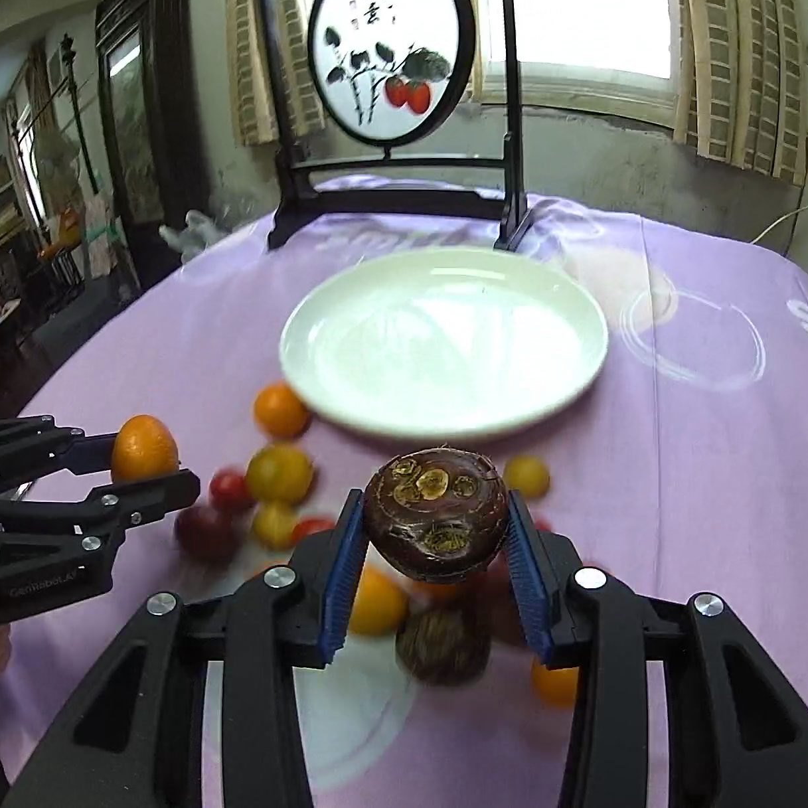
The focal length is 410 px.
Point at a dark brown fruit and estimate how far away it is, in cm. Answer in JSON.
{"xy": [436, 513], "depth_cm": 10.3}
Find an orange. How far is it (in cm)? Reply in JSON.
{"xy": [144, 448], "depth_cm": 14.3}
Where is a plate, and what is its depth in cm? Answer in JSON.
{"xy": [445, 344], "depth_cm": 33.1}
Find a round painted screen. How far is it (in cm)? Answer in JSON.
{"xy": [392, 58], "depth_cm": 35.8}
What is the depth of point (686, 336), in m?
0.314
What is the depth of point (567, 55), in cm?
73.1
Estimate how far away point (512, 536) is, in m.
0.100
